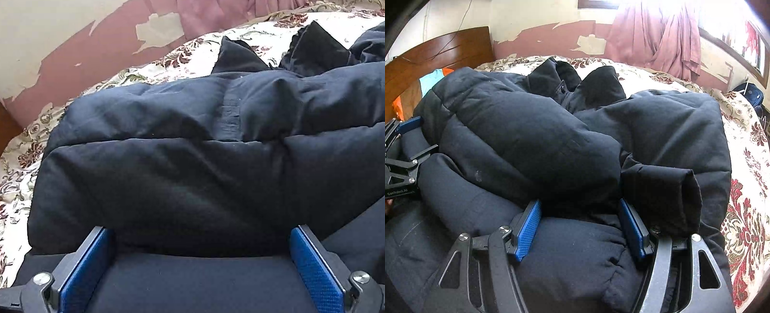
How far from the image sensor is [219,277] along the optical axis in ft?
0.312

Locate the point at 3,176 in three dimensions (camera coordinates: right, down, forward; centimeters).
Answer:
(-77.5, 7.4, 74.6)

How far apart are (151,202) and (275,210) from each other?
0.204ft

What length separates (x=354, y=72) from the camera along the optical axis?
12.5 cm

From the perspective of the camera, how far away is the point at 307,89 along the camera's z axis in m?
0.130

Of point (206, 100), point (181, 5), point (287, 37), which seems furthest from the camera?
point (181, 5)

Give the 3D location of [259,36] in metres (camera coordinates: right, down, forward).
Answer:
(0.217, -0.403, 0.703)

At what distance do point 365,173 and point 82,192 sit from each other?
153mm

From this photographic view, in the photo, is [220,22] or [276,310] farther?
[220,22]

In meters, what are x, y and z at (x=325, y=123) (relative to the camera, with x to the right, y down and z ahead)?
(0.073, -0.019, 0.117)

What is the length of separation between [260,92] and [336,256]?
98 millimetres

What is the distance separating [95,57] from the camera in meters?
1.036

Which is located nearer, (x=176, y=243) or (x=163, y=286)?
(x=163, y=286)

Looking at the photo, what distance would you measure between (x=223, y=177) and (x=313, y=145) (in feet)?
0.167

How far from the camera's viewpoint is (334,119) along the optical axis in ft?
0.379

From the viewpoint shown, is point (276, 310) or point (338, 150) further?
point (338, 150)

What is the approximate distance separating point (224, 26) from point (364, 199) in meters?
1.072

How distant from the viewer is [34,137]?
0.904 meters

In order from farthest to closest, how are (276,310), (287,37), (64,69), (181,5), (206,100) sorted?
(64,69) > (181,5) > (287,37) > (206,100) > (276,310)

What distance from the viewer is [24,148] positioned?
0.874 meters

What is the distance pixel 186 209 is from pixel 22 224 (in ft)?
1.525

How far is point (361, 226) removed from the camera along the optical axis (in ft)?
0.306

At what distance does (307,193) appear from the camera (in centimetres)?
11.1
